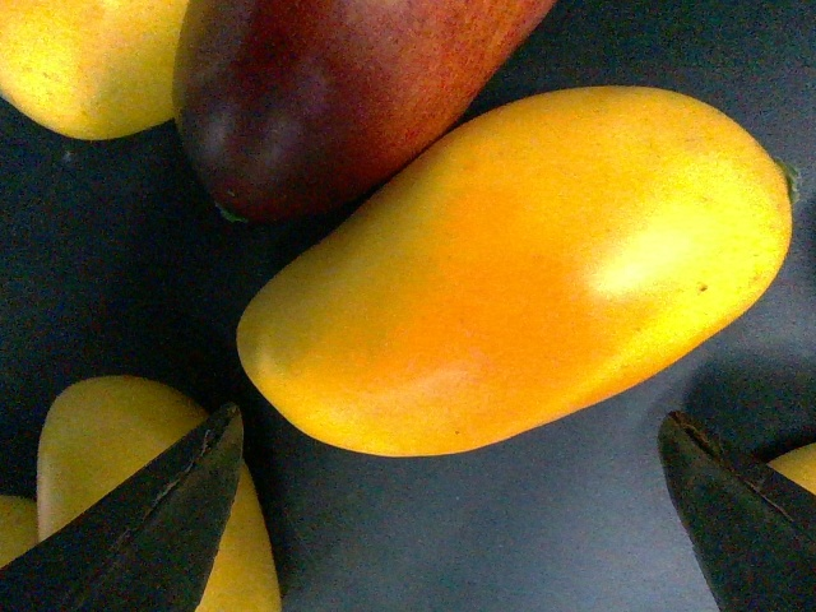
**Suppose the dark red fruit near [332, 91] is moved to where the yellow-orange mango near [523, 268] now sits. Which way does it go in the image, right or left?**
right

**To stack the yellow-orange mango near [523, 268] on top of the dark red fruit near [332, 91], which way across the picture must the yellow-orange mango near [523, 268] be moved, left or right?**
left

